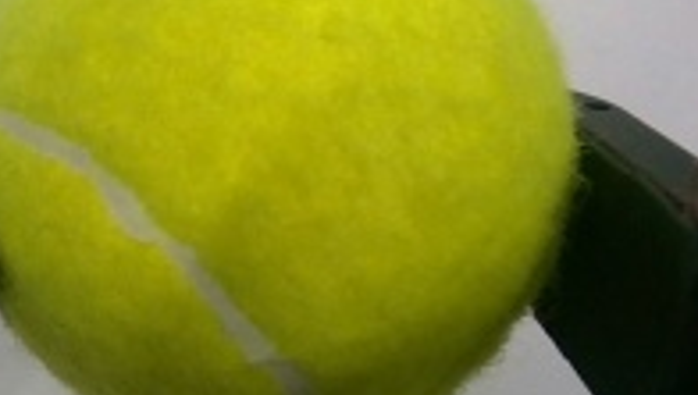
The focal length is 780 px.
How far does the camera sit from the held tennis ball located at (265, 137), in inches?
2.7 in

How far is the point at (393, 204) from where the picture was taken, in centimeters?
7.3 cm

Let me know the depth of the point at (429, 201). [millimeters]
75 mm

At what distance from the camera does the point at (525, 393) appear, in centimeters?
21.6 cm

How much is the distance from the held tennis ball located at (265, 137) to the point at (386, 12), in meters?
0.017 m

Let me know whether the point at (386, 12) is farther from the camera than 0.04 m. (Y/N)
Y

